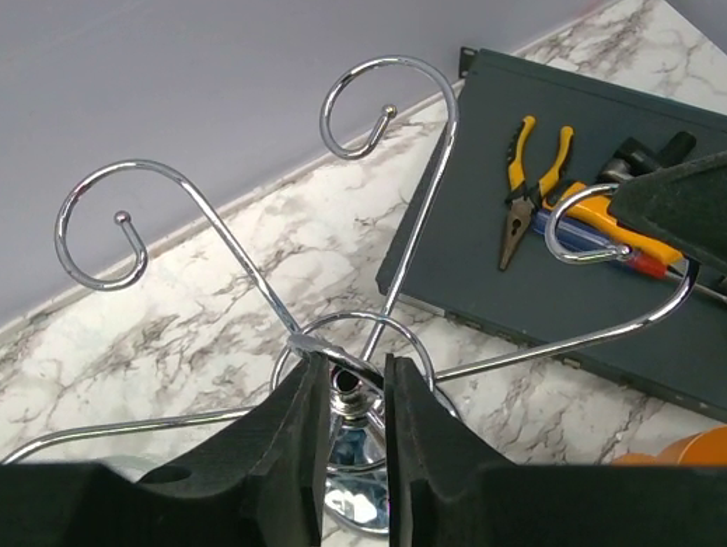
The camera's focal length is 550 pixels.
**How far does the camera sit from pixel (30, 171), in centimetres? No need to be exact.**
45cm.

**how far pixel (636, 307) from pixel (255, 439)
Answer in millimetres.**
459mm.

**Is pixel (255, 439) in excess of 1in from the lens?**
Yes.

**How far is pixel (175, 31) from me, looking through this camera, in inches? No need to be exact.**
17in.

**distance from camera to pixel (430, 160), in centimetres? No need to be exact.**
55cm.

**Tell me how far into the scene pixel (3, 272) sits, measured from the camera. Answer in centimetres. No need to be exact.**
52cm.

